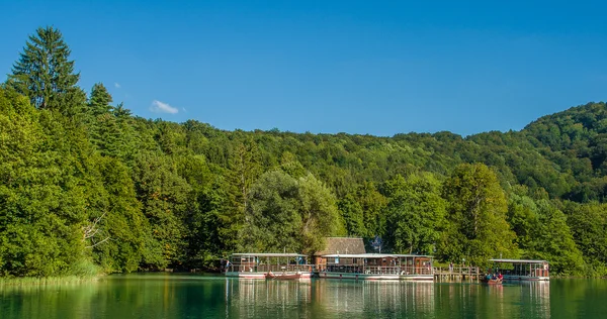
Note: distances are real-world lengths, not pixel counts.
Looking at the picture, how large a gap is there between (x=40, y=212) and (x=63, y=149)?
8.38 metres

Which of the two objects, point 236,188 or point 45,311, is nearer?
point 45,311

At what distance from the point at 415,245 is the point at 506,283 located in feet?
39.4

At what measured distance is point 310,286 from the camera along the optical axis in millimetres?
55656

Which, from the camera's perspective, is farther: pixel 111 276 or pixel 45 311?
pixel 111 276

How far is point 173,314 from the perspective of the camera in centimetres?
3089

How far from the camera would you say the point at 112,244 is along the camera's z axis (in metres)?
63.9

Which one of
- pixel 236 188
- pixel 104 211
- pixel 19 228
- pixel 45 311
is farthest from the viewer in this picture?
pixel 236 188

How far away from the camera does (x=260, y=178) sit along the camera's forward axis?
7412 centimetres

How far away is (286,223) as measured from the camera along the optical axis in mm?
69375

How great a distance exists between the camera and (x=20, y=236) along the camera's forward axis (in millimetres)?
41156

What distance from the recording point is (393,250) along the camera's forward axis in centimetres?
7975

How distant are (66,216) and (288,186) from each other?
94.5 ft

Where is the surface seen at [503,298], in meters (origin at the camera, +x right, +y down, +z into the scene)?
(14.50, 10.10, 45.75)

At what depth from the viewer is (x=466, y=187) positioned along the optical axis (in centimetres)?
7431

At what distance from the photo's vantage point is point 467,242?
72.0 meters

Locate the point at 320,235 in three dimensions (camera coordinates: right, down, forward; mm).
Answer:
(1922, 8794, 72562)

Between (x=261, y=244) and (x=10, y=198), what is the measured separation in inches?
1317

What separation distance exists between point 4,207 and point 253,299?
57.1 feet

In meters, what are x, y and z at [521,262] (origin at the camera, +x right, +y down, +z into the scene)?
(26.01, 12.37, 75.19)

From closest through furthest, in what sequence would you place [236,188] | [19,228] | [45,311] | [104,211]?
1. [45,311]
2. [19,228]
3. [104,211]
4. [236,188]

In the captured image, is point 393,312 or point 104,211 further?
point 104,211

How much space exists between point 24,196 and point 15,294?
22.7ft
